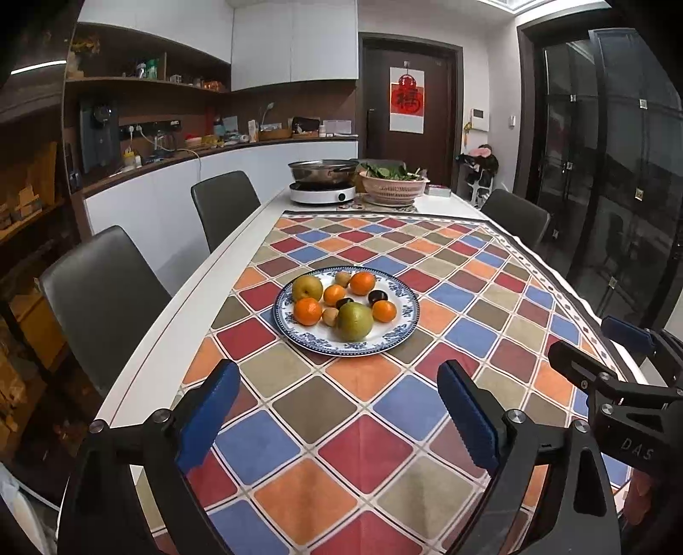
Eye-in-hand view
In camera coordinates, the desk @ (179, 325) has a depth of 36.7 cm.
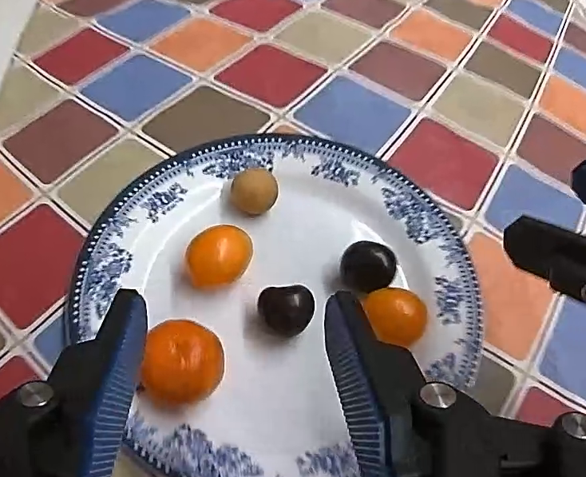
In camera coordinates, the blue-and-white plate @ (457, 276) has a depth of 26.5 cm.
